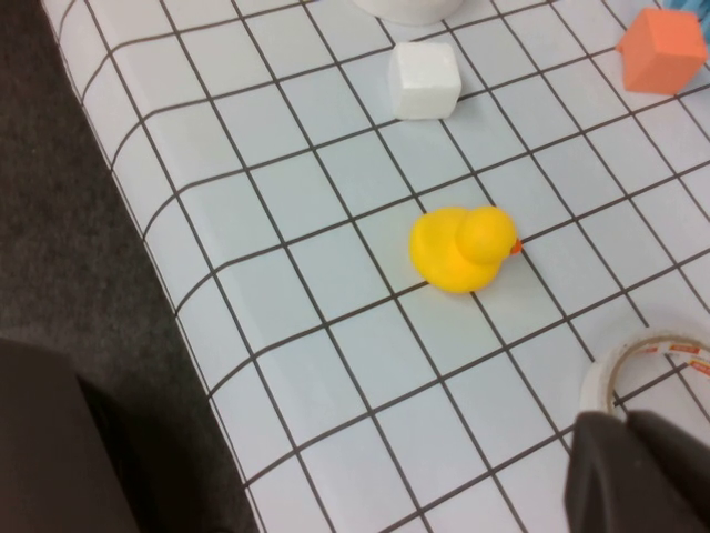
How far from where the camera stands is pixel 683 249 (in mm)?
399

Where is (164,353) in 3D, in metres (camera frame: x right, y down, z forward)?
(-0.278, 0.122, 1.033)

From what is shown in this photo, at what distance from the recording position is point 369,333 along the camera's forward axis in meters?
0.35

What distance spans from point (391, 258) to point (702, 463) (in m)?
0.28

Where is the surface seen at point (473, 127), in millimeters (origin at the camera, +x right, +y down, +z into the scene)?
(78, -90, 411)

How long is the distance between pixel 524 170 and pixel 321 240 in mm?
133

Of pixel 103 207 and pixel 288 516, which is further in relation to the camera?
pixel 103 207

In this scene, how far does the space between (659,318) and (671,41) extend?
0.17 m

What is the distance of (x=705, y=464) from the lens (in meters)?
0.09

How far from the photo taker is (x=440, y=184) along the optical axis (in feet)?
1.29

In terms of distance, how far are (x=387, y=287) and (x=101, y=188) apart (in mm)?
886

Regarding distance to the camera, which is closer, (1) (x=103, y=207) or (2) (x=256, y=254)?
(2) (x=256, y=254)

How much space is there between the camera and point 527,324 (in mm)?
366

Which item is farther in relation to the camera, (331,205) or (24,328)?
(24,328)

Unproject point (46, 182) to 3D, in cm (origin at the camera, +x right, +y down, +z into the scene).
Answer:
(-49.3, -15.1, 111.2)

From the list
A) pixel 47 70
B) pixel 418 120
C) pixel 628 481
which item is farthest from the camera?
pixel 47 70

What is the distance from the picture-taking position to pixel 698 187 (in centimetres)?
41.9

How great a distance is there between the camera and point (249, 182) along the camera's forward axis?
0.38 m

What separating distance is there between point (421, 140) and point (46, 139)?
0.94m

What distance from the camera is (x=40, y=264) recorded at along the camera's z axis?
1.06 meters

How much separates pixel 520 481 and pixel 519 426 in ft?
0.09

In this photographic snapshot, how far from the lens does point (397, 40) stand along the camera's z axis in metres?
0.43

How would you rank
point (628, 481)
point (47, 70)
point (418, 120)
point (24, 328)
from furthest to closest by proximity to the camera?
point (47, 70) > point (24, 328) > point (418, 120) > point (628, 481)
